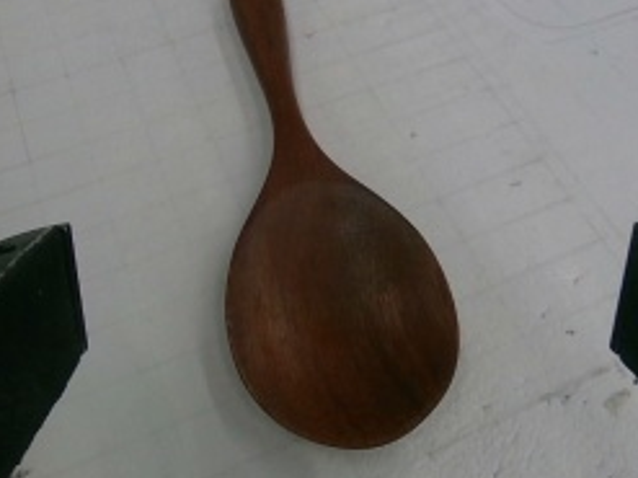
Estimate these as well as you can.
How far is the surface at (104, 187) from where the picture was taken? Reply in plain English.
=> From the look of it, the surface at (104, 187) is 21.4 cm from the camera.
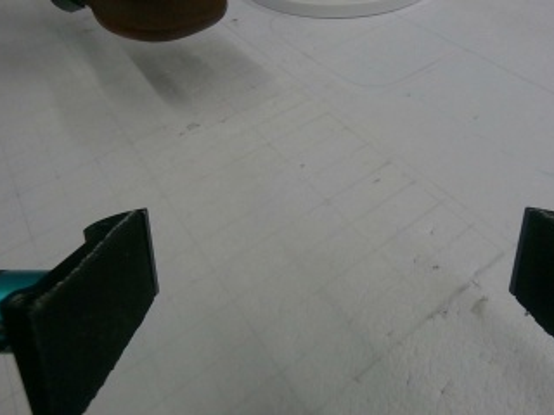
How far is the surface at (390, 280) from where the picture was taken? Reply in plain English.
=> From the look of it, the surface at (390, 280) is 17.6 cm from the camera.
